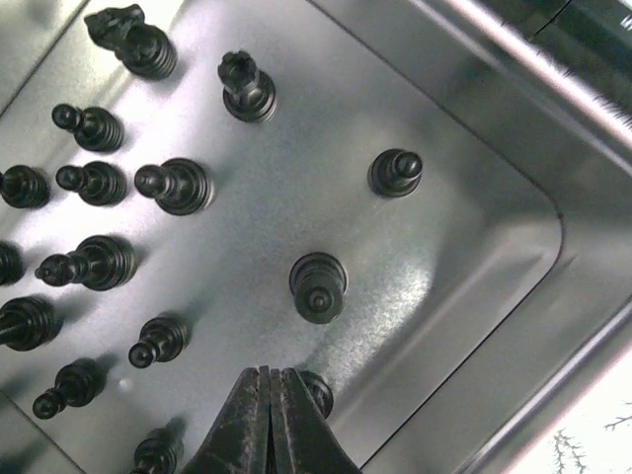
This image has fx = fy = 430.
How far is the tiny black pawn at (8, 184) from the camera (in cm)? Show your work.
True size: about 1.3 cm
Endpoints: (8, 169), (8, 204)
Size in the image = 204 - 169 = 35 px
Depth = focal length * true size / size in the image = 430 * 1.3 / 35 = 16.0 cm
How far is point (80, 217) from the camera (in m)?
0.159
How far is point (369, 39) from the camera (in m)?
0.140
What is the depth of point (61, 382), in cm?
14.9
